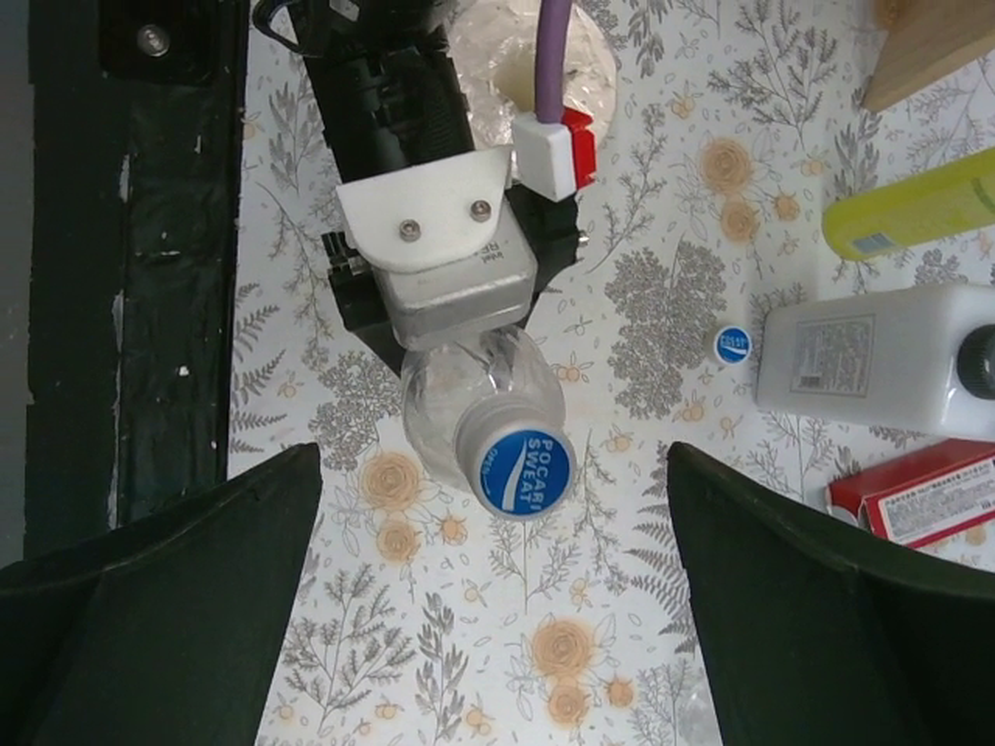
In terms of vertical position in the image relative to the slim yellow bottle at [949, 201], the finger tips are further down.
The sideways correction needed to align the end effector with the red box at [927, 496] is 301 millimetres right.
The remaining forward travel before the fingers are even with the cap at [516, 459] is 7 millimetres.
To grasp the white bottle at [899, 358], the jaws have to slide right.
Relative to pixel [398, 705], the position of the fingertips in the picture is higher.
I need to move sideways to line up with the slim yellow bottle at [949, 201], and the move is 259 millimetres right.
